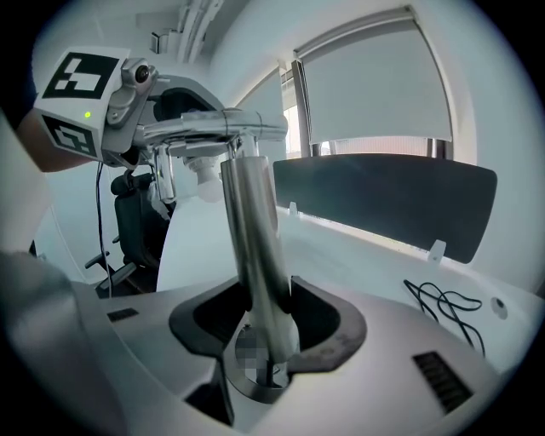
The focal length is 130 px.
Work out how far the surface at (321, 263) is from the camera's viewpoint. (in millimetres) Number only.
302

Given the upright lamp post @ (251, 221) and the surface at (283, 194), return the one farther from the camera.
surface at (283, 194)

From the camera's point of view, is the surface at (224, 215) more than 490 mm away?
Yes

Kindly provide the distance between the upright lamp post @ (251, 221) and the surface at (306, 119). (in millimetres) Number only.
857

Tell me if the surface at (306, 119) is nearer to the camera than 1000 mm.
Yes

Report the point-to-point distance between the surface at (301, 224) and the surface at (293, 188). (in millimetres) Number only.
177

